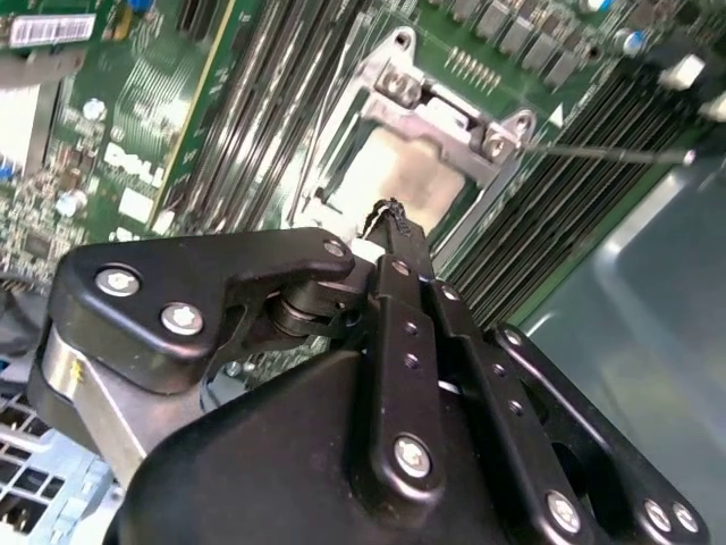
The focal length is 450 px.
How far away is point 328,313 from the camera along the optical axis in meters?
0.116

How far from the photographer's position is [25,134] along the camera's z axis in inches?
6.99

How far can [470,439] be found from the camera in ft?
0.275

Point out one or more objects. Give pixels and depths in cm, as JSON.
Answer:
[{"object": "thin lever rod", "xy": [613, 152], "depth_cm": 17.7}, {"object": "cpu", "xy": [391, 172], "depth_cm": 18.0}]

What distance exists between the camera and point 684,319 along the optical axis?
15.0 centimetres

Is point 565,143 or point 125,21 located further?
point 565,143

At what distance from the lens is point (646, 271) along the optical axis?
17.5 cm

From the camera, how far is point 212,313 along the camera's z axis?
0.077 m

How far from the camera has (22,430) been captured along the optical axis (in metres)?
0.235

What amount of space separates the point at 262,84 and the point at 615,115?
13.5 cm

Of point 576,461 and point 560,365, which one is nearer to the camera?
point 576,461

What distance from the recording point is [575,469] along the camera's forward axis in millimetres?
101

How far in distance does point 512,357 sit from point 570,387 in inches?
0.64

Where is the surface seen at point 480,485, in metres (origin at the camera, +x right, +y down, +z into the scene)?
(0.020, 0.036, 0.075)

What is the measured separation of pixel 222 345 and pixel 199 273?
0.073 ft

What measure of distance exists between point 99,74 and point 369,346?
6.31 inches

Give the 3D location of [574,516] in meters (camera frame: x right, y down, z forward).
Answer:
(0.032, 0.037, 0.067)
